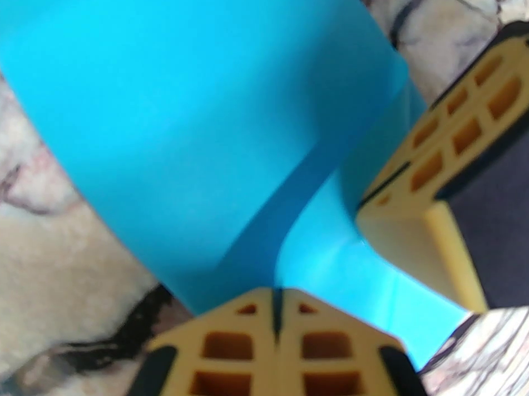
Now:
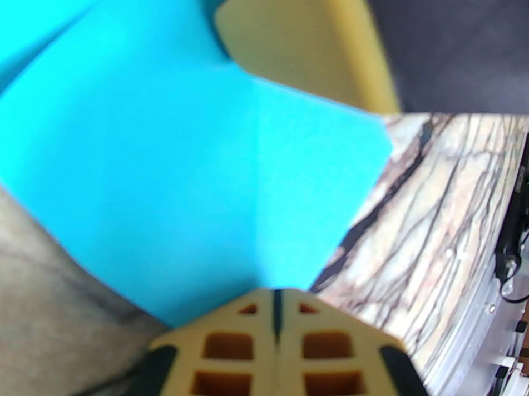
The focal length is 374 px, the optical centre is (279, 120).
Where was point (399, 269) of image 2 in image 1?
[499, 342]
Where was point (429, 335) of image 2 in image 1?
[521, 387]
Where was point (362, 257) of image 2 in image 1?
[469, 341]
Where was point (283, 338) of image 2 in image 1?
on the gripper
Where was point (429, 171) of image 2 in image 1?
out of view
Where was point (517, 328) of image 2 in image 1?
out of view
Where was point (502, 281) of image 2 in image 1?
out of view
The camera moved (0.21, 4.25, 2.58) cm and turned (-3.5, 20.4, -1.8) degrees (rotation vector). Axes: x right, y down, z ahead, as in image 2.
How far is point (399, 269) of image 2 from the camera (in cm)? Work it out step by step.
Match in image 1: (499, 342)
Lens distortion: too large to triangulate
Depth by eye: about 14.7 cm
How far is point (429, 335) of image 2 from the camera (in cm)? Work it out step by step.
Match in image 1: (521, 387)
Lens distortion: too large to triangulate
Depth by eye: about 18.2 cm
